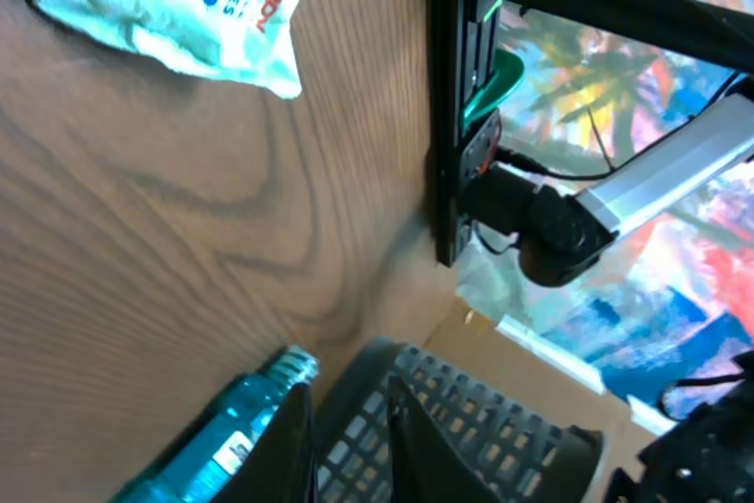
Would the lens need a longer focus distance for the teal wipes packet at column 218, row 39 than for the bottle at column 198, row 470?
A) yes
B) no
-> B) no
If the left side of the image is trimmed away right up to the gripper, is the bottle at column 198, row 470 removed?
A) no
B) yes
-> B) yes
